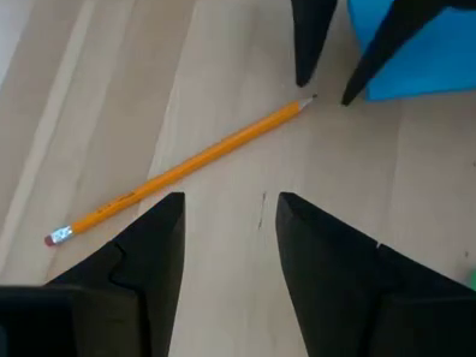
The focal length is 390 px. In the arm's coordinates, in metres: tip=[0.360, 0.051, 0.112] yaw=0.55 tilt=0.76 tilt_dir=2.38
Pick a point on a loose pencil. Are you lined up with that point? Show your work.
Loose pencil: at (180, 176)
Where the gripper would land, going straight down: (256, 255)
Error right in the image ≈ -0.043 m
Error up in the image ≈ 0.048 m
Image right, in the arm's axes = (cos(yaw), sin(yaw)) = (cos(0.55), sin(0.55)) = (0.853, 0.523)
Image up, in the arm's axes = (-sin(yaw), cos(yaw)) = (-0.523, 0.853)
Move = error right * image right + error up * image up = -0.043 * (0.853, 0.523) + 0.048 * (-0.523, 0.853) = (-0.062, 0.018) m
Goal = tip + move = (0.360, 0.051) + (-0.062, 0.018) = (0.298, 0.069) m
Length of the move = sqrt((-0.062)^2 + 0.018^2) = 0.065 m
Lined up (within 0.02 m)? 0.065 >= 0.02, so no
